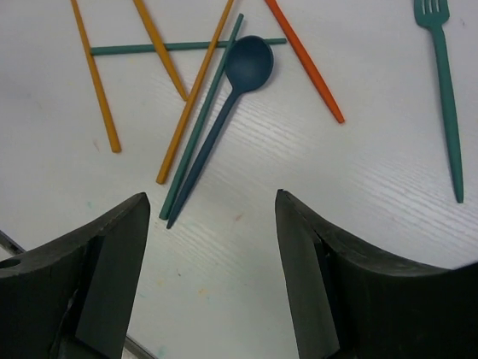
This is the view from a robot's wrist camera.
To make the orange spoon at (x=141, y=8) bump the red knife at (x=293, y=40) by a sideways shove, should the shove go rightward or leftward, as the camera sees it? Rightward.
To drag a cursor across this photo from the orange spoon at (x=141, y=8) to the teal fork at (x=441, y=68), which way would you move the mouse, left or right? Right.
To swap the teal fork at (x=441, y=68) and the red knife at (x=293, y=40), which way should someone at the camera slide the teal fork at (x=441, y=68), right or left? Left.
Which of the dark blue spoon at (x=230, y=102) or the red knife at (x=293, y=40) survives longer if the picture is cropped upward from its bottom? The red knife.
